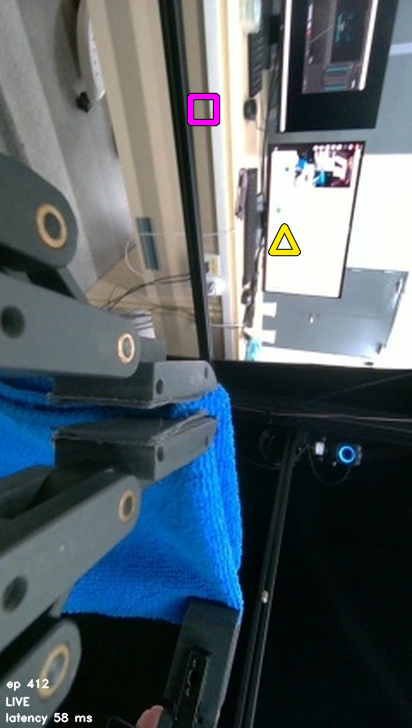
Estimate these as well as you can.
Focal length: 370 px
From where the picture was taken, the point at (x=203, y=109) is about 109.1cm away.
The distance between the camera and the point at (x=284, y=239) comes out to 164.7cm.
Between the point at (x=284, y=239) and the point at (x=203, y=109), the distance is 68.9cm.
